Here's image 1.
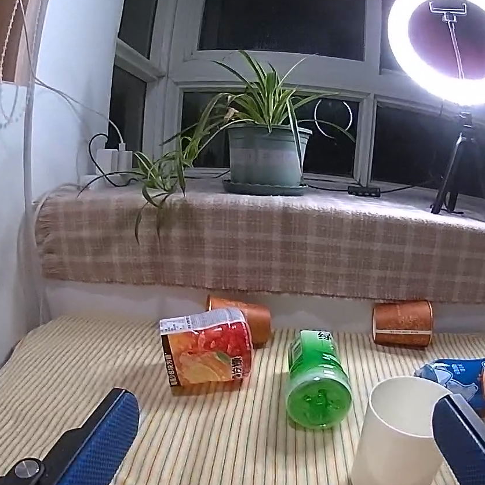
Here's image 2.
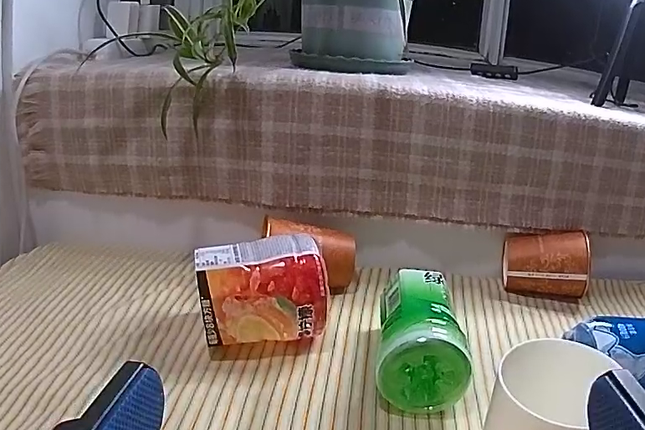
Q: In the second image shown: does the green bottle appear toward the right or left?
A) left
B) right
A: B)
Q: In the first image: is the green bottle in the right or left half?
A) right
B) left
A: A)
